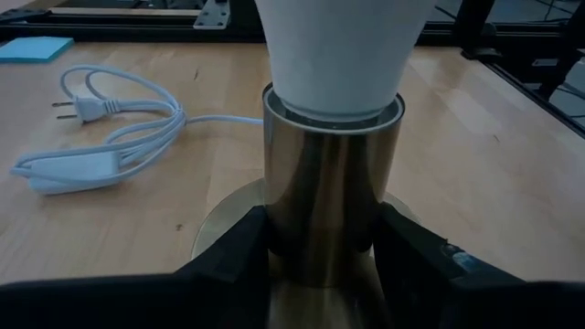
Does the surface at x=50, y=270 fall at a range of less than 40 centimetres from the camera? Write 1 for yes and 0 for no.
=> 1
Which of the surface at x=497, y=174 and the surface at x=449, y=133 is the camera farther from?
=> The surface at x=449, y=133.
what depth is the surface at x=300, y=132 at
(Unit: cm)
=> 6.9 centimetres.
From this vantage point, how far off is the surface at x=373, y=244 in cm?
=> 9.7 centimetres.
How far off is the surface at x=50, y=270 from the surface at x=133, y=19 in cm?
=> 42.5 centimetres.
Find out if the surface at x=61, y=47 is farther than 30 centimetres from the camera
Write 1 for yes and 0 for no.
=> 1
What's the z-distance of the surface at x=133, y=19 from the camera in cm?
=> 46.2 centimetres.
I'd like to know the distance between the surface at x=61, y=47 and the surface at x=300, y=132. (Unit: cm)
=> 49.2 centimetres.
